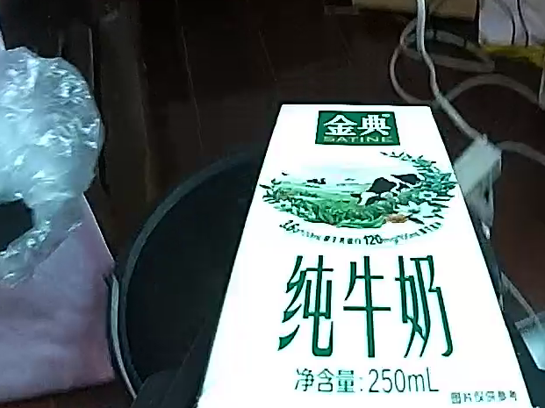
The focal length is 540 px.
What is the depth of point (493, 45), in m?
0.766
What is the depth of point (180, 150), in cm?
68.3
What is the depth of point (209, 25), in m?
0.826
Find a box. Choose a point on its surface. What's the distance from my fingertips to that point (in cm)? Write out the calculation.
Where the fingertips would meet: at (359, 336), depth: about 12.9 cm
Box: at (362, 382), depth: about 8.4 cm
Ahead = object depth - fingertip depth = 8.4 - 12.9 = -4.5 cm
Right of the fingertips: about 0.0 cm
Down from the fingertips: about -0.5 cm
Total distance = sqrt(ahead^2 + right^2 + down^2) = sqrt((-4.5)^2 + 0.0^2 + (-0.5)^2) = 4.5 cm
